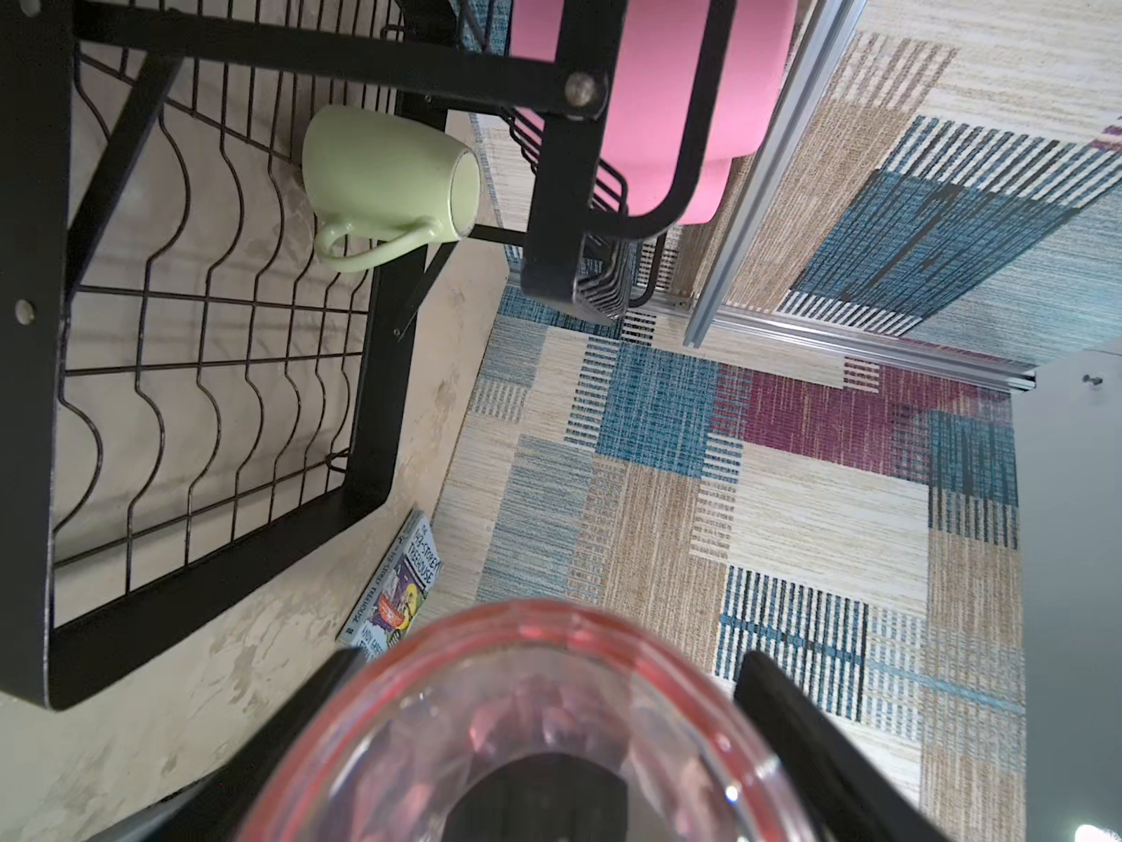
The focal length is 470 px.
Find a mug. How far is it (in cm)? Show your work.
Pixel: (390, 177)
Opposite edges: (306, 194), (478, 166)
Size in the image = sqrt((478 - 306)^2 + (194 - 166)^2) = 174 px
Real size ≈ 12.0 cm
Distance from the camera = focal length * real size / size in the image = 470 * 12.0 / 174 = 32.4 cm
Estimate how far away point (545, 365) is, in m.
0.922
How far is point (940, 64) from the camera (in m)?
0.438
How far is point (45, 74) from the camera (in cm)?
15.3
